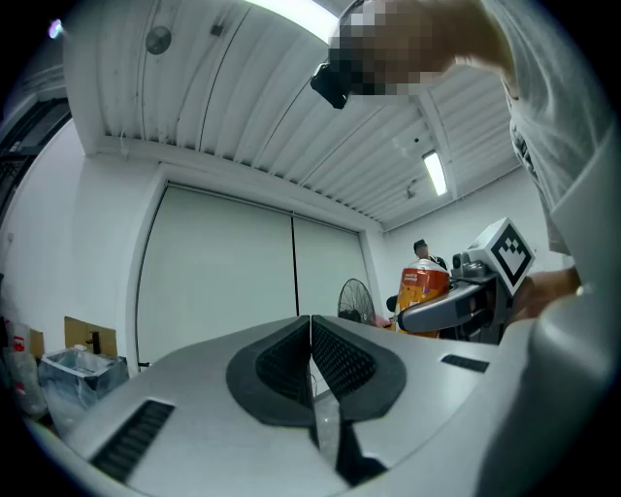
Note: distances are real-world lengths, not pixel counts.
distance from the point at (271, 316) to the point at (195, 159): 6.4 ft
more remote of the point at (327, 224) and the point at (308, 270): the point at (327, 224)
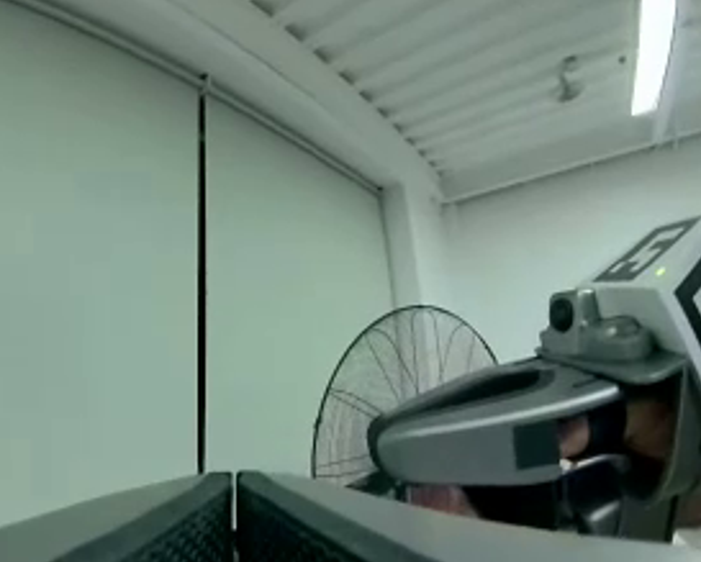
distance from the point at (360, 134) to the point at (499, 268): 5.5 ft
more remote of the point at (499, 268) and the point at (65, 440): the point at (499, 268)
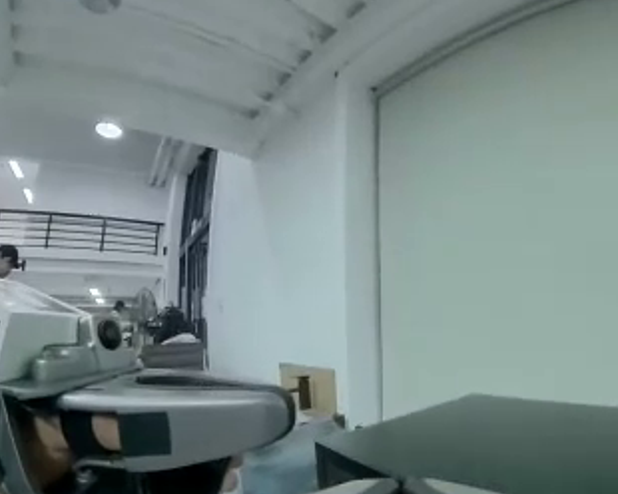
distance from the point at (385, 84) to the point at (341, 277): 3.6 ft
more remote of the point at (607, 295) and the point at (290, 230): the point at (290, 230)
